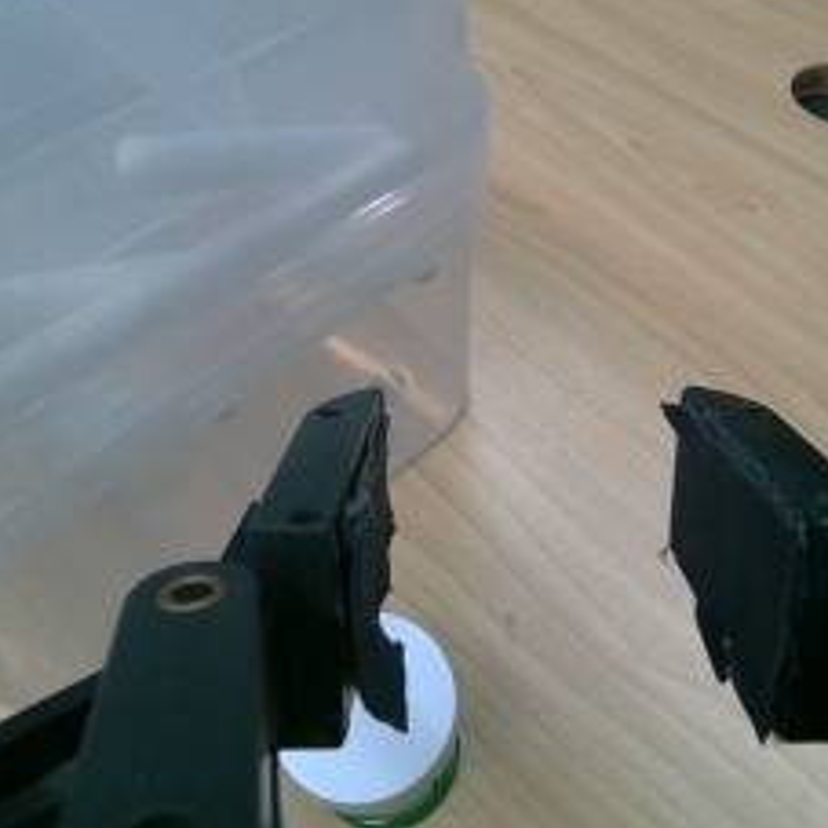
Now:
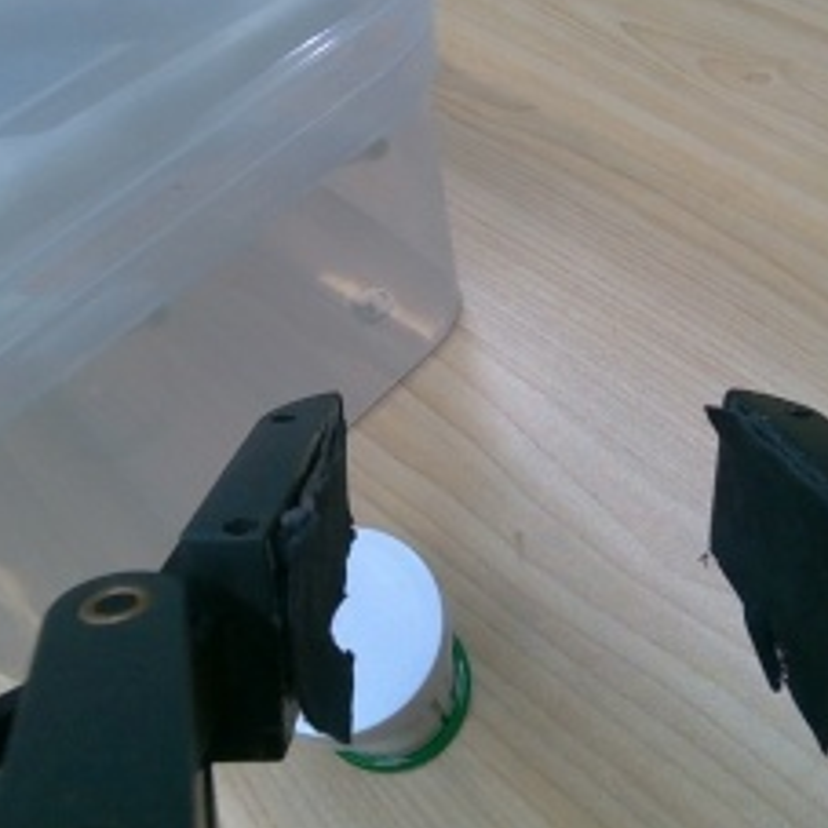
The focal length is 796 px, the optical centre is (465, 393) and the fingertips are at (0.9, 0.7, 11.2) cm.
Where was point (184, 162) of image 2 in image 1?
[277, 286]
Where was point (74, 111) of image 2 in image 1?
[191, 240]
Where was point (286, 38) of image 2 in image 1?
[375, 187]
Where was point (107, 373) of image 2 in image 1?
[177, 461]
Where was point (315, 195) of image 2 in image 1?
[373, 309]
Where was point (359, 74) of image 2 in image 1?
[427, 217]
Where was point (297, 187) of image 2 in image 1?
[363, 307]
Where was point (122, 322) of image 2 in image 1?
[201, 420]
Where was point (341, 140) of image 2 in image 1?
[405, 268]
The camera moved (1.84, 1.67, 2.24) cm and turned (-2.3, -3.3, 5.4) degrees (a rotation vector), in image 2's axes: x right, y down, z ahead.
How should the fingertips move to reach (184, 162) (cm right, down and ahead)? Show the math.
Same point in image 1: (277, 286)
Lens distortion: small
Corrected for the turn = (277, 286) rotated by (2.3, 3.3, -5.4) degrees = (313, 271)
Disparity in x = 313 - 184 = 129 px
Pixels from centre = 313 - 465 = -152 px
Depth = (focal length * move right - pixels from centre * move ahead) / disparity = (796 * 1.84 - (-152) * 2.24) / 129 = (1464.64 - (-340.48)) / 129 = 1805.12 / 129 = 14.0 cm
Right of the camera = (x - centre x) * depth / focal length = (184 - 465) * 14.0 / 796 = -4.9 cm
Down from the camera = (y - centre y) * depth / focal length = (162 - 393) * 14.0 / 796 = -4.1 cm
From the fingertips = (right, down, depth) - fingertips = (-4.9, -4.1, 14.0) - (0.9, 0.7, 11.2) = (-5.8, -4.8, 2.8) cm
Between the fingers? no
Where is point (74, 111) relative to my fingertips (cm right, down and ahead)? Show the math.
Same point in image 1: (191, 240)
Lens distortion: small
Corrected for the turn = (191, 240) rotated by (2.3, 3.3, -5.4) degrees = (225, 234)
Disparity in x = 225 - 74 = 151 px
Pixels from centre = 225 - 465 = -240 px
Depth = (focal length * move right - pixels from centre * move ahead) / disparity = (796 * 1.84 - (-240) * 2.24) / 151 = (1464.64 - (-537.6)) / 151 = 2002.24 / 151 = 13.3 cm
Right of the camera = (x - centre x) * depth / focal length = (74 - 465) * 13.3 / 796 = -6.5 cm
Down from the camera = (y - centre y) * depth / focal length = (111 - 393) * 13.3 / 796 = -4.7 cm
From the fingertips = (right, down, depth) - fingertips = (-6.5, -4.7, 13.3) - (0.9, 0.7, 11.2) = (-7.4, -5.4, 2.1) cm
Between the fingers? no
